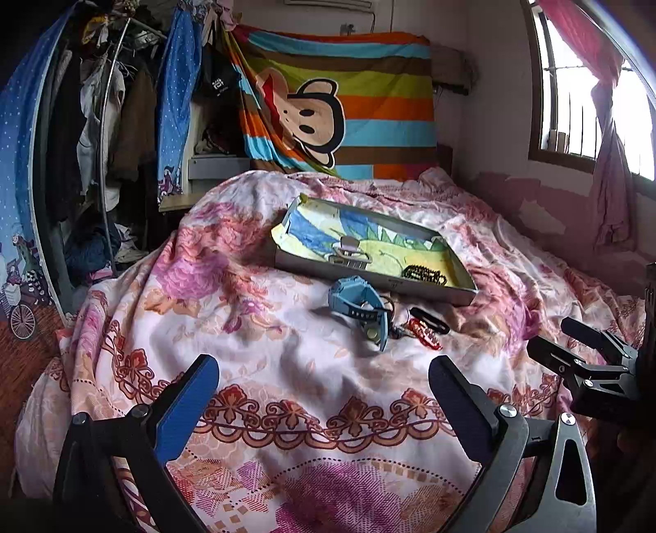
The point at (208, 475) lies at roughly 5 inches from the camera.
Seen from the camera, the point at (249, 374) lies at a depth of 8 inches.
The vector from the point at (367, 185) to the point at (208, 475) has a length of 61 inches.
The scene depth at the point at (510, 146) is 43 inches.
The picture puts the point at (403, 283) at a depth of 14 inches.
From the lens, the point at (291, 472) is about 5 inches away.
